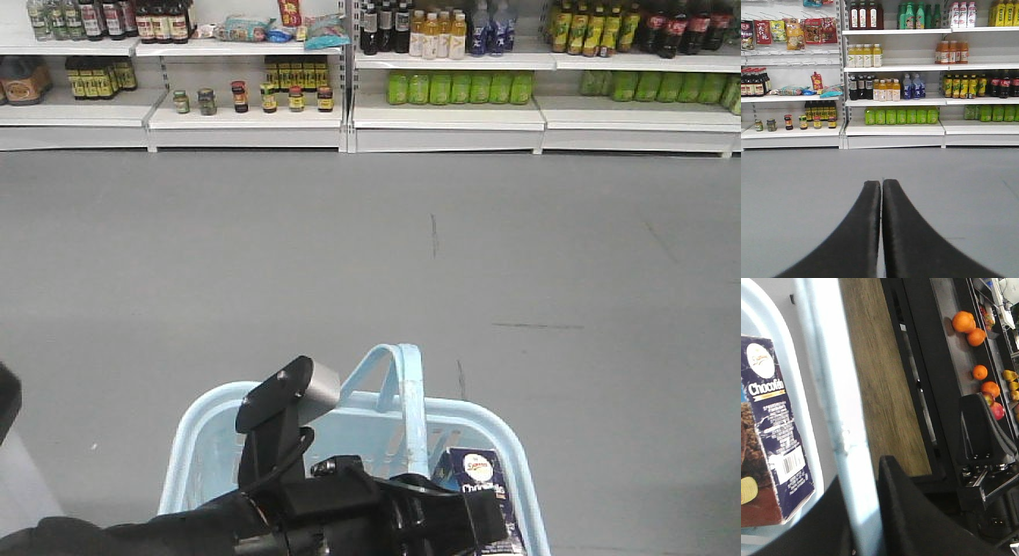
[request] Checking: how far is the handle @ x=830, y=394 from my camera right now? In centimeters, please.
[reply] 6 cm
[request] I'd like the distance from the camera to the cookies @ x=749, y=433. In centimeters, please.
[reply] 17 cm
[request] For my depth test, please say which of the surface at x=757, y=490 and the surface at x=836, y=479 is the farther object.
[reply] the surface at x=757, y=490
